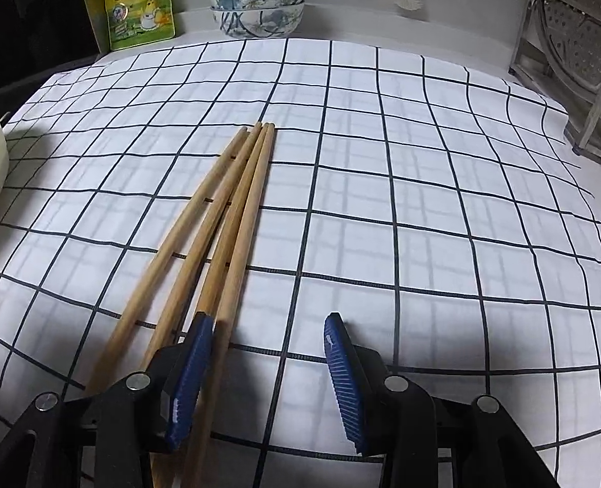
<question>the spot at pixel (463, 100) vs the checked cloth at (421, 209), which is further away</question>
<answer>the spot at pixel (463, 100)</answer>
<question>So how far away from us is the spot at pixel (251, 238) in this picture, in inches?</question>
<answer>6.1in</answer>
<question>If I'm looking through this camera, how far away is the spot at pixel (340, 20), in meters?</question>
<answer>0.376m</answer>
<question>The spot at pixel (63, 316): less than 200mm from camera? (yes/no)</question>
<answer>yes</answer>
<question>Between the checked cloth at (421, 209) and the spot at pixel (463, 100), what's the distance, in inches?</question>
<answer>6.8in</answer>
